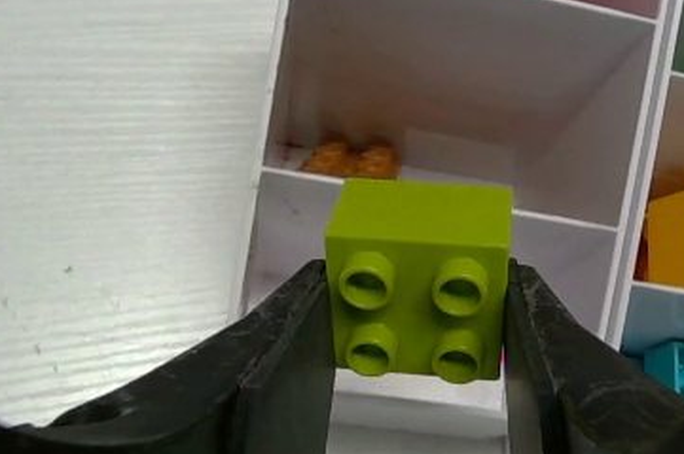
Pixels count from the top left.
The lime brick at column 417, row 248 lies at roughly 0.13 m from the camera.
